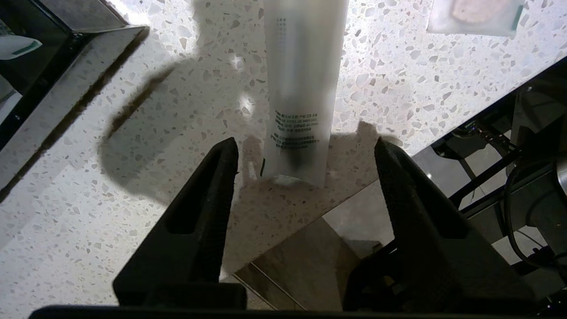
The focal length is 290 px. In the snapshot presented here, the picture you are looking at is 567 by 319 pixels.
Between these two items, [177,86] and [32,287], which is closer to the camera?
[177,86]

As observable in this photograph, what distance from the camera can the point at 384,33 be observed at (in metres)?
0.133

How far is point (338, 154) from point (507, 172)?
0.199 meters

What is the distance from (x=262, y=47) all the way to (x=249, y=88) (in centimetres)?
2.1

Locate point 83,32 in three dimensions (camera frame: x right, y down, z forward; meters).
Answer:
(-0.063, -0.041, 0.090)

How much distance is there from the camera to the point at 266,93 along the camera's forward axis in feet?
0.479

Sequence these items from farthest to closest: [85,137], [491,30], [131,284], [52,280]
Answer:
[52,280], [85,137], [491,30], [131,284]

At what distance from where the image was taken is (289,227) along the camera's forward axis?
180mm

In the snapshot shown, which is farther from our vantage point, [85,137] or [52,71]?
[85,137]

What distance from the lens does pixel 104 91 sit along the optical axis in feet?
0.477

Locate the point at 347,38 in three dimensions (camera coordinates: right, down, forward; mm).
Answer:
(30, -58, 134)

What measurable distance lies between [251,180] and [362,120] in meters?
0.069

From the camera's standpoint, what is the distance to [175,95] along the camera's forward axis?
146 mm

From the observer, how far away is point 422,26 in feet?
0.431

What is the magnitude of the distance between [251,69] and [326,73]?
0.119 ft

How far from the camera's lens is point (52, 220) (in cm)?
17.8

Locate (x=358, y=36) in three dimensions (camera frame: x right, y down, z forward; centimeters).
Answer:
(3.5, -5.9, 13.4)

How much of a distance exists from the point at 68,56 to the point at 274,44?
0.077 metres

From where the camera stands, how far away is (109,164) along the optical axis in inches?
6.37

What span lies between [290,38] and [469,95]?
0.094m

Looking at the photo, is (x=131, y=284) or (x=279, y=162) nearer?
(x=131, y=284)

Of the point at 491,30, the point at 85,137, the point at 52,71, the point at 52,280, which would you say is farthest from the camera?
the point at 52,280

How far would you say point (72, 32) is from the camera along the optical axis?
90 mm
